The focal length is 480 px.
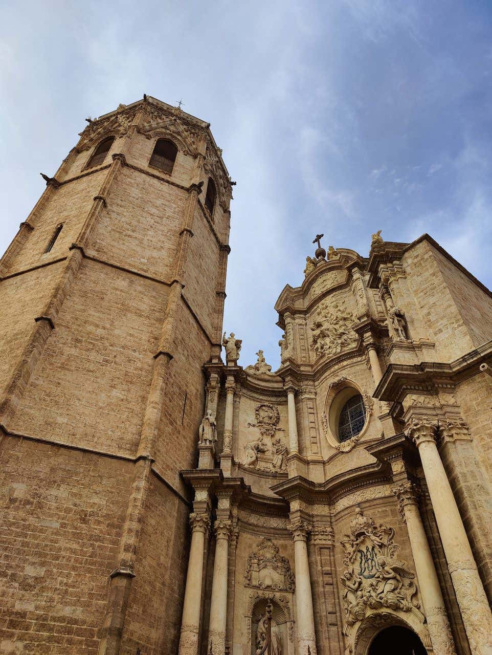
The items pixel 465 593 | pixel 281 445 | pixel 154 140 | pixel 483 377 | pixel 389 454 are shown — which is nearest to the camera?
pixel 465 593

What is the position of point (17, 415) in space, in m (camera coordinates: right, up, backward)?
(-4.89, -1.89, -10.23)

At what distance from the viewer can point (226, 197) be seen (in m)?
24.2

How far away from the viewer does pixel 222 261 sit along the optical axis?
68.9 feet

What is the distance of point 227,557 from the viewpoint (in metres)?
11.6

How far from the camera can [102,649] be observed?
26.8ft

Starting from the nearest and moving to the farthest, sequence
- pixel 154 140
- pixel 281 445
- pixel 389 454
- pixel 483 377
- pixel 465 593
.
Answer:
1. pixel 465 593
2. pixel 483 377
3. pixel 389 454
4. pixel 281 445
5. pixel 154 140

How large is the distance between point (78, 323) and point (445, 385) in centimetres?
906

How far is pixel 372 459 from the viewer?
485 inches

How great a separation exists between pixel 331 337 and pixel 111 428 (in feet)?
26.0

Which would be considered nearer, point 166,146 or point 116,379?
point 116,379

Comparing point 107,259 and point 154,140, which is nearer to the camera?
point 107,259

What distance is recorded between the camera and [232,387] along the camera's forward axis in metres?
15.4

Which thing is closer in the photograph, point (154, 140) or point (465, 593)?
point (465, 593)

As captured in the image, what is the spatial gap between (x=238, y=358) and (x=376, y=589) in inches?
333

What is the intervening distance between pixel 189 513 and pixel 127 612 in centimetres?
340

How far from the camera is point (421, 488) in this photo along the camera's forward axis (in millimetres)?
10578

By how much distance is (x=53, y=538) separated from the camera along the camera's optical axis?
29.9 ft

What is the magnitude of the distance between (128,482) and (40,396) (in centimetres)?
276

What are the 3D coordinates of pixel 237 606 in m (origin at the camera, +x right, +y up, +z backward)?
(-0.21, -6.58, -11.29)

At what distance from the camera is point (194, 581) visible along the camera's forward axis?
35.4ft

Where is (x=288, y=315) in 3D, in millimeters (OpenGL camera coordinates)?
(1626, 458, -18219)

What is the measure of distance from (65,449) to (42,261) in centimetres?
676
